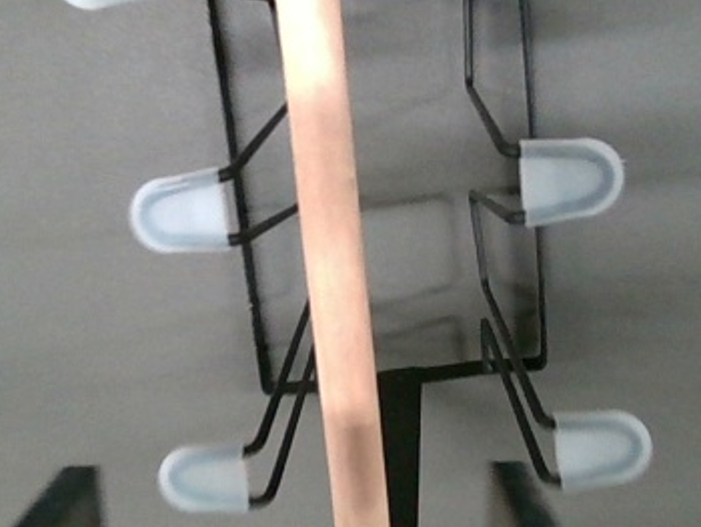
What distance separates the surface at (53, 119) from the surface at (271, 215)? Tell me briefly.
Straight line: 109 millimetres.
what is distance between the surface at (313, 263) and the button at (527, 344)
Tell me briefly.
I don't see the button anywhere in the frame.
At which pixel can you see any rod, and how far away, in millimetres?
(323, 185), 166 millimetres
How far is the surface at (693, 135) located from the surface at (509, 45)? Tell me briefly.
Roughly 88 millimetres in a straight line.
